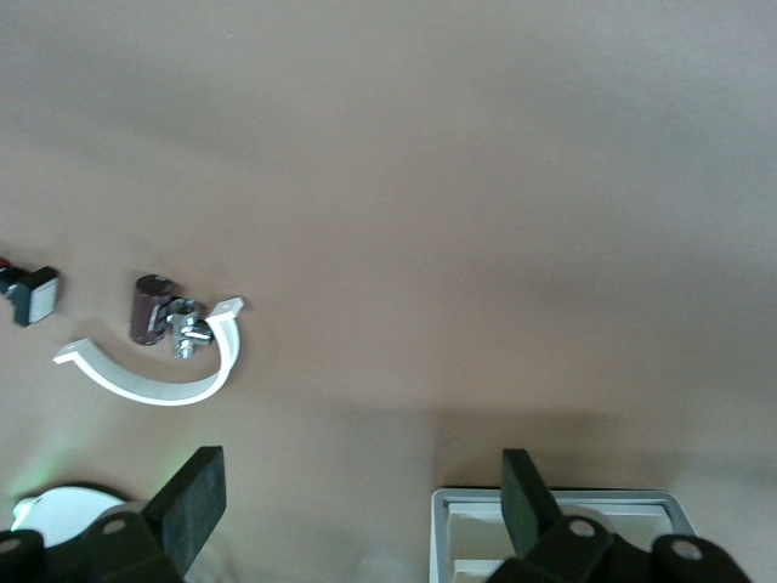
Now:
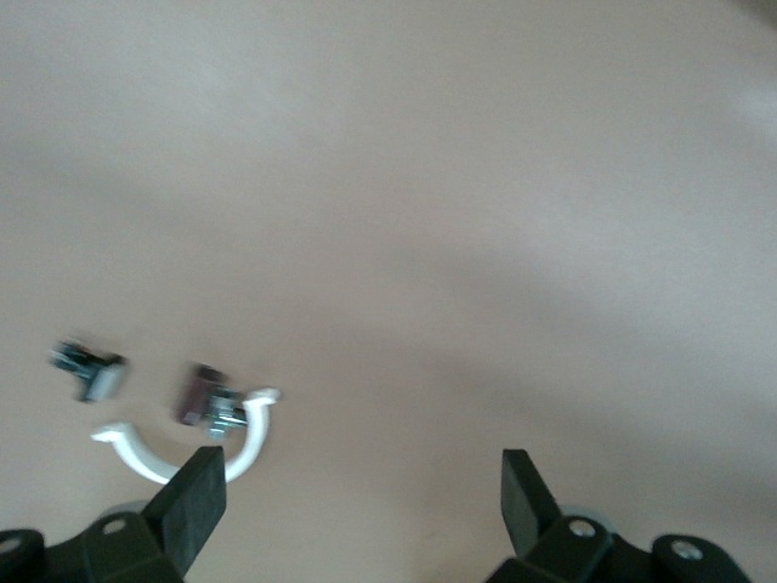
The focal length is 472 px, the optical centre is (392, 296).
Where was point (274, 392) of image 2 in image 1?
[243, 303]
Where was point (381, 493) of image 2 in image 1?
[387, 404]
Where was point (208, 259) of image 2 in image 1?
[114, 136]
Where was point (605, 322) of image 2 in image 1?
[692, 195]
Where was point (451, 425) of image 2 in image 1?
[466, 333]
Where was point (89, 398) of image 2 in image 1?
[25, 321]
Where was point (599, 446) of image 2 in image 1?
[660, 352]
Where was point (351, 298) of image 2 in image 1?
[319, 179]
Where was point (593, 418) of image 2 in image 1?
[656, 321]
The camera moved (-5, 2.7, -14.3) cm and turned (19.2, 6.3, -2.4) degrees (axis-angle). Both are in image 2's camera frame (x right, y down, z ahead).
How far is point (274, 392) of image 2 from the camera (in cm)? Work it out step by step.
Same point in image 1: (243, 303)
Lens distortion: small
Corrected for the turn = (243, 303) rotated by (-19.2, -6.3, 2.4) degrees = (168, 464)
Shift in x = 168 - 274 = -106 px
Pixels from centre = 168 - 392 = -224 px
Depth = (focal length × move right - pixels from centre × move ahead) / shift = (472 × (-5) - (-224) × (-14.3)) / (-106) = (-2360 - 3203.2) / (-106) = -5563.2 / (-106) = 52.5 cm
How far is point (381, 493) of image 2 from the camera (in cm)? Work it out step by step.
Same point in image 1: (387, 404)
Lens distortion: small
Corrected for the turn = (387, 404) rotated by (-19.2, -6.3, 2.4) degrees = (321, 592)
Shift in y = 592 - 493 = 99 px
Pixels from centre = 592 - 296 = 296 px
Depth = (focal length × move down - pixels from centre × move ahead) / shift = (472 × 2.7 - 296 × (-14.3)) / 99 = (1274.4 - (-4232.8)) / 99 = 5507.2 / 99 = 55.6 cm
